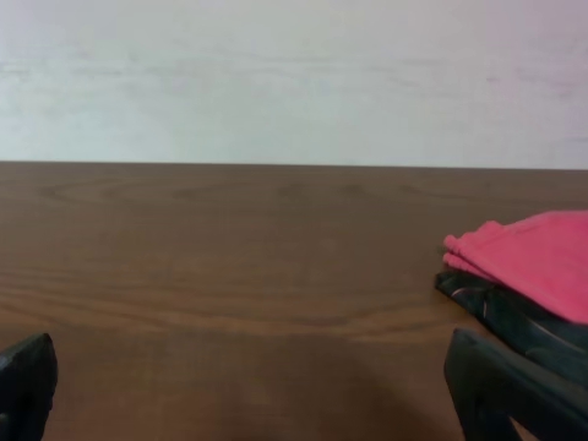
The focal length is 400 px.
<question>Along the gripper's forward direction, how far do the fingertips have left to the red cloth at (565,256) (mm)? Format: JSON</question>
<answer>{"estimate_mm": 254}</answer>
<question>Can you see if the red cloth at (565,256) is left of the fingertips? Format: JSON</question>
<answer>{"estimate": false}</answer>
